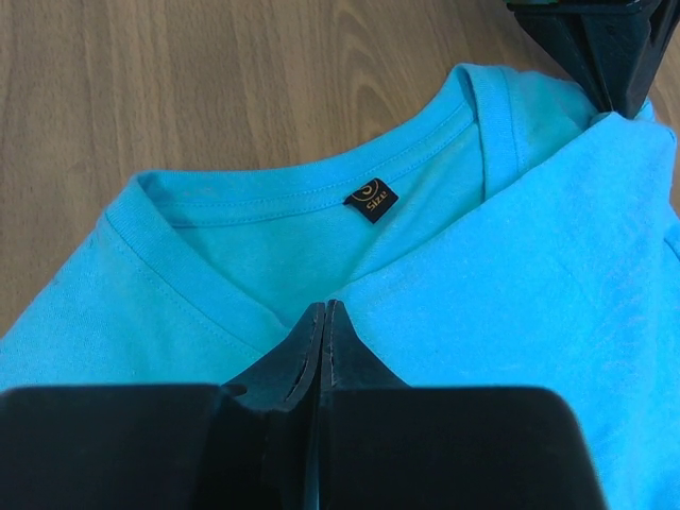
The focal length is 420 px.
Does reaching the t-shirt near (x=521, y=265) mean moving the hand left or right? right
How far should the end effector advance along its axis to be level with the t-shirt? 3.2 centimetres
